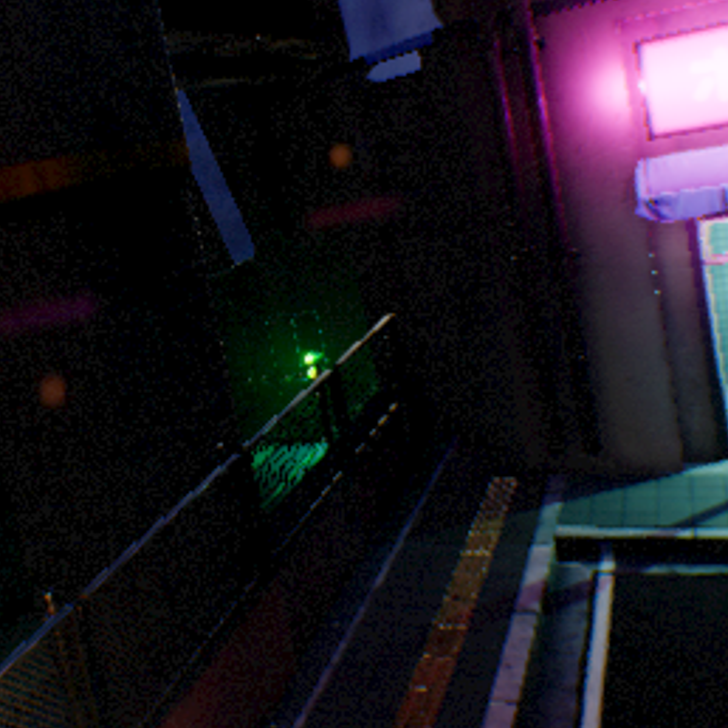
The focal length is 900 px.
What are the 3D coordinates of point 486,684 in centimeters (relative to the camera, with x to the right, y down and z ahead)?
(93, 262, 827)

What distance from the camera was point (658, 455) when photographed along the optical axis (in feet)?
39.0

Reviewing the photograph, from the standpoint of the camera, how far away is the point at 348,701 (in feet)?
27.1

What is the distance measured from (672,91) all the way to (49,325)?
24.3 ft

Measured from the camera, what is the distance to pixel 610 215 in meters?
11.2

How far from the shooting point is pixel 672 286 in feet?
37.7

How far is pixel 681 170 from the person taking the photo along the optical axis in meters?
10.8

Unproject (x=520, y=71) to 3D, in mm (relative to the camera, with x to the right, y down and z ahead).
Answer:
(1742, -3463, 10605)

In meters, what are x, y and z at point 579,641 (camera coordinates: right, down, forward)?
(1.85, 2.45, 9.07)

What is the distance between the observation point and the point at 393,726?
7843mm

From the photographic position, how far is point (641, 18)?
10.7m

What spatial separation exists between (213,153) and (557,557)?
34.7m

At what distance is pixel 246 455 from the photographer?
26.2 ft

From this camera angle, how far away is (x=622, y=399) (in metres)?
11.8
